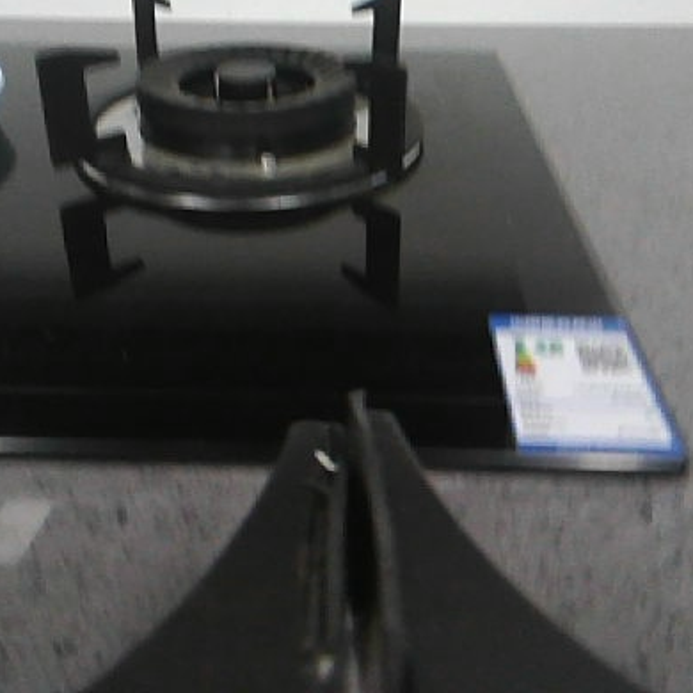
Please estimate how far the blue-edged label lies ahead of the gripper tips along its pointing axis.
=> 5.4 inches
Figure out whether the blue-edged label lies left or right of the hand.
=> right
